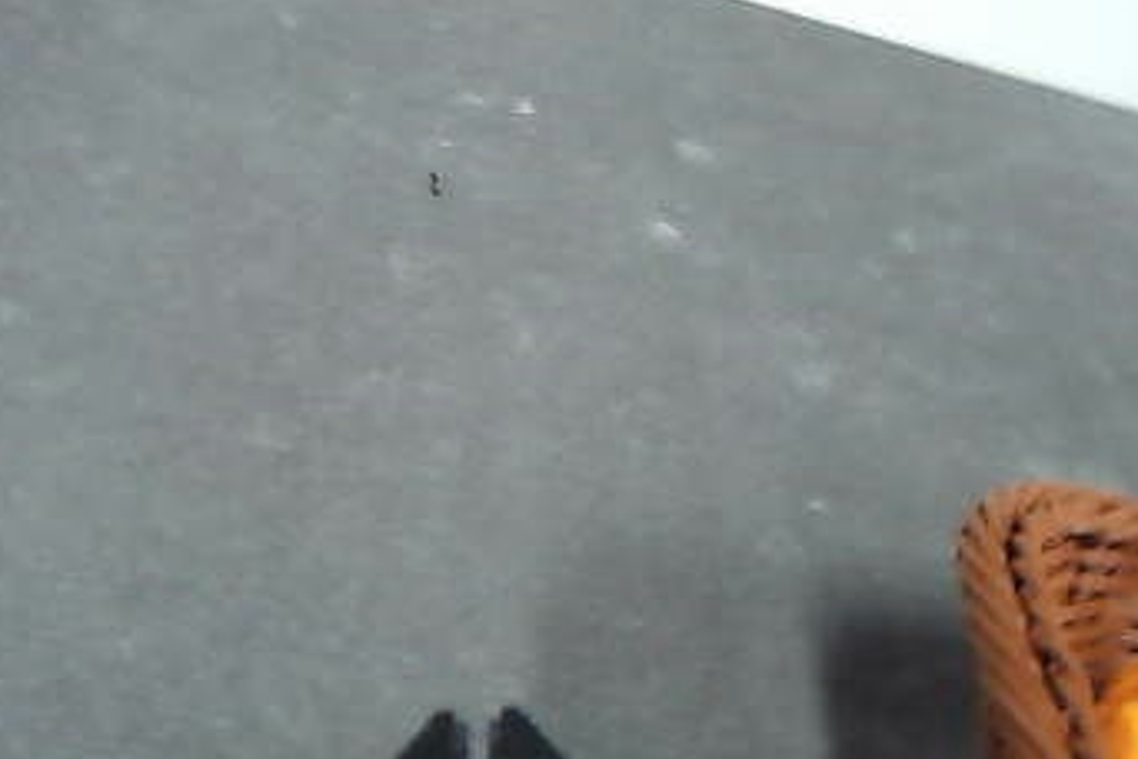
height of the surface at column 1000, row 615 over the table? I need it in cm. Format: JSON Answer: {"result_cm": 6.6}
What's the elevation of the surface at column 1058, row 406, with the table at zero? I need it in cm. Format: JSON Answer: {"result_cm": 0.0}
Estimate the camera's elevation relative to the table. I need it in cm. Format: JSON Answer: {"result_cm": 21.2}
